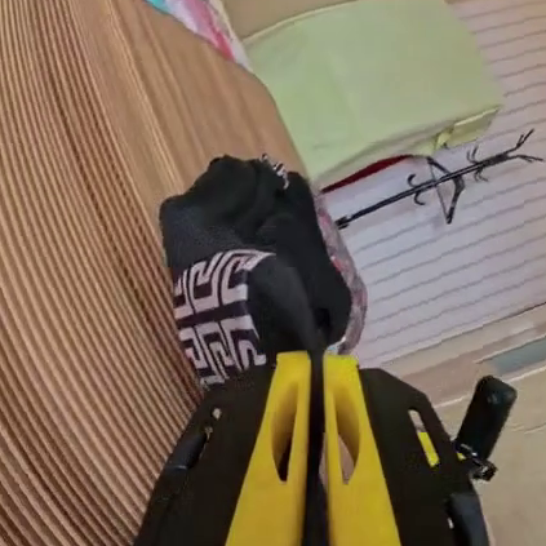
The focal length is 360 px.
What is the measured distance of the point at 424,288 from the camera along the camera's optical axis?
101.83 inches

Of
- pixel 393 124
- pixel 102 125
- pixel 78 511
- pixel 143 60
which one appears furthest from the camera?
pixel 393 124

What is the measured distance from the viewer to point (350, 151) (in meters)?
2.097

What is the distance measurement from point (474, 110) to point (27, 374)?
8.082 feet

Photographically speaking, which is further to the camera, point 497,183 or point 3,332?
point 497,183

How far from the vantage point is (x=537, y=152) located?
84.29 inches

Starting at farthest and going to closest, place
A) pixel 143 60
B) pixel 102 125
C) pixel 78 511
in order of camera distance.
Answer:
pixel 143 60 → pixel 102 125 → pixel 78 511

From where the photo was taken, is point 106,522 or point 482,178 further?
point 482,178

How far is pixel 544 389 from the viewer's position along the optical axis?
53.76 inches

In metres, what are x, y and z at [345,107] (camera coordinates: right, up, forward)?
(0.390, 0.981, 2.049)

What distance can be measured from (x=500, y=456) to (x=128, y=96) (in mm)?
1547

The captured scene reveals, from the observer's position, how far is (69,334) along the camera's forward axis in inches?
10.09

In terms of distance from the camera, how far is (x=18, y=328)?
22.1 centimetres

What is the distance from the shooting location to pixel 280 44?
2036mm

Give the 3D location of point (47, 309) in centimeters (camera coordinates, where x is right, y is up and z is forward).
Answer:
(-17.1, -1.8, 25.0)

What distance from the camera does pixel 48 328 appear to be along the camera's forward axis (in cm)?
24.4

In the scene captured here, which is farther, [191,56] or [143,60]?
[191,56]

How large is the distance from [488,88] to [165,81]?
213.8cm

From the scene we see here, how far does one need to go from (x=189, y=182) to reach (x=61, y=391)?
0.385m

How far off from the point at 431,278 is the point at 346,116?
1.305 meters

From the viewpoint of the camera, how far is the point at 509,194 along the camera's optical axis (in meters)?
2.265

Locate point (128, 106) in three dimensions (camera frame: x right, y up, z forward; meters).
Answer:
(-0.202, 0.238, 0.479)

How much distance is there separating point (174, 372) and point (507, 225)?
2689mm
